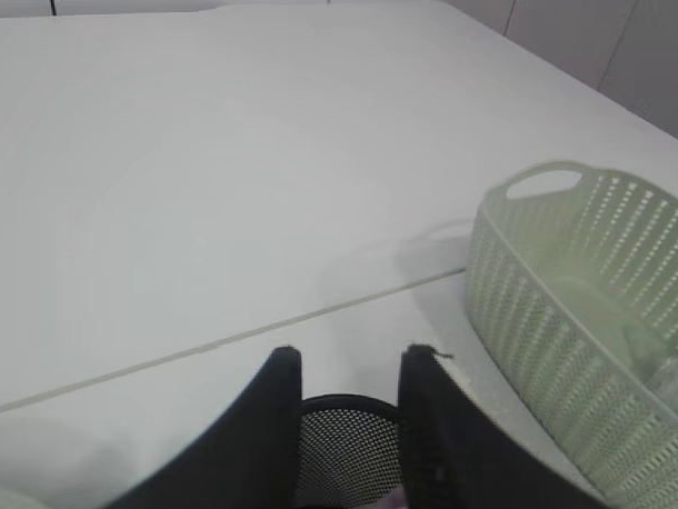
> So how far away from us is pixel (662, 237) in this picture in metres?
0.387 metres.
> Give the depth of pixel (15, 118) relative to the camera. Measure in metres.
0.504 metres.
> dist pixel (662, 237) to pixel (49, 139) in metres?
0.503 metres.
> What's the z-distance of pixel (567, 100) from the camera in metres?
0.698 metres.
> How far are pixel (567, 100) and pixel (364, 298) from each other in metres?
0.468 metres.
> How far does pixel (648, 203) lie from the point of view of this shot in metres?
0.389 metres.
